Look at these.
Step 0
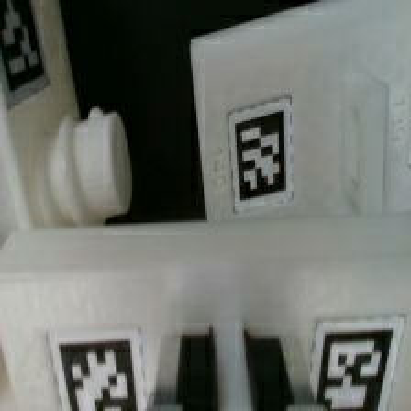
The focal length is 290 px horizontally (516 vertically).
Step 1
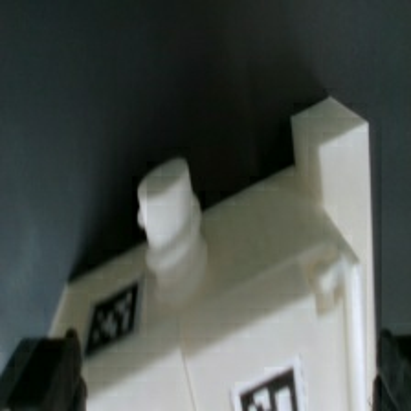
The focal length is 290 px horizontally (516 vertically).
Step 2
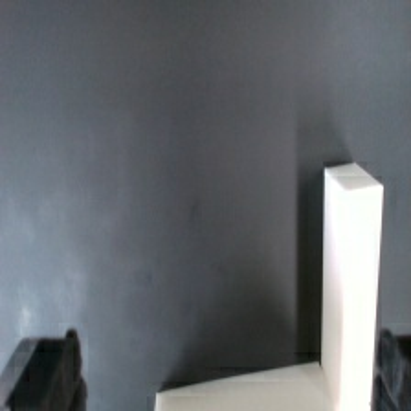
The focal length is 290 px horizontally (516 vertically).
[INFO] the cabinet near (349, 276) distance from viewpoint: 6.7 in
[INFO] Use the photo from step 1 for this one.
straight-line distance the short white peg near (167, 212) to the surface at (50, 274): 3.1 in
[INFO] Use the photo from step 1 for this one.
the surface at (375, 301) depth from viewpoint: 6.7 in
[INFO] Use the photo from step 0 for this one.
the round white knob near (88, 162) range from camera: 3.6 in
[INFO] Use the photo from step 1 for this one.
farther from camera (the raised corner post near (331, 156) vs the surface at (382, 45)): The surface at (382, 45)
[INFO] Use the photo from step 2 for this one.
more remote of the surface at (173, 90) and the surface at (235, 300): The surface at (235, 300)
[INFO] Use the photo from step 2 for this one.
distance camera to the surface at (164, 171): 7.2 in
